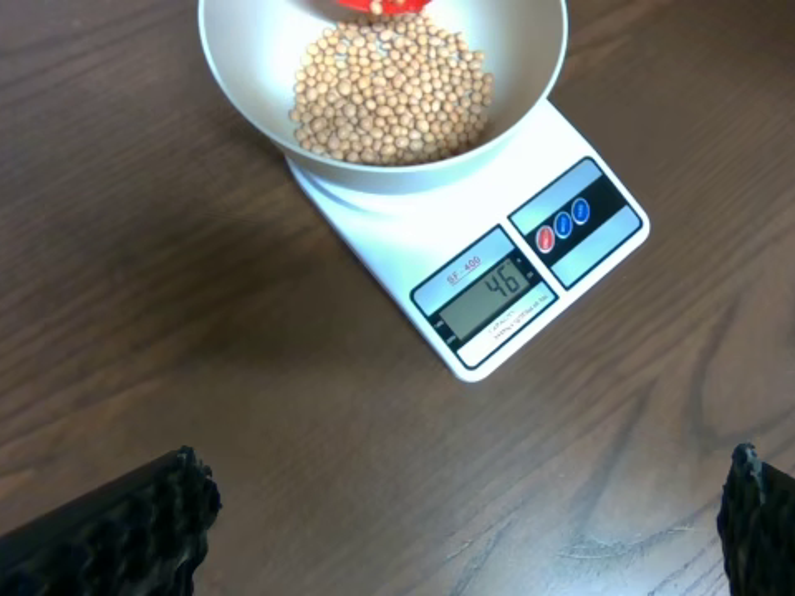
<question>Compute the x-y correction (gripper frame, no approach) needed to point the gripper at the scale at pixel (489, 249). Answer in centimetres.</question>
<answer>right by 1.0; down by 3.7</answer>
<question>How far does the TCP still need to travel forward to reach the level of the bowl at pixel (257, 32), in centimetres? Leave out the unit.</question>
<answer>23.1</answer>
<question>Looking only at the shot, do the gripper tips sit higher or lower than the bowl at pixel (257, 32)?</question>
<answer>lower</answer>
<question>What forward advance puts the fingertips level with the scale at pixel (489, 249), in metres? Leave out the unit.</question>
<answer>0.215</answer>
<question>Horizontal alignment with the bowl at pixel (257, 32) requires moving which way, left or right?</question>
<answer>left</answer>
